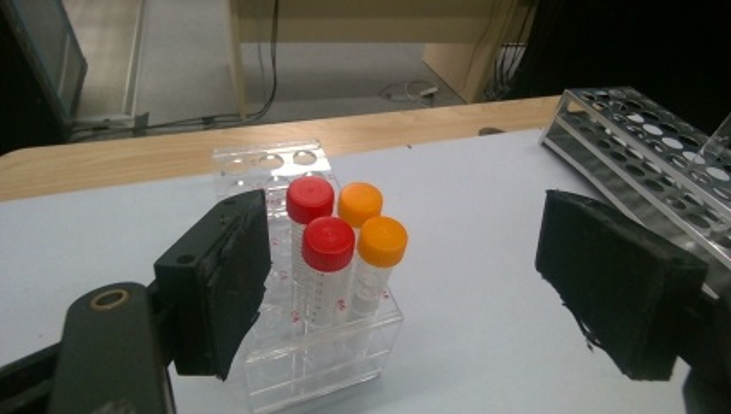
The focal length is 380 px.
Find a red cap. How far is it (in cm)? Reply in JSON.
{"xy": [328, 237], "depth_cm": 14.8}
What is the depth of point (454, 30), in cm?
159.0
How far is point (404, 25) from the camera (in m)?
1.50
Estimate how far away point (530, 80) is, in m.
1.42
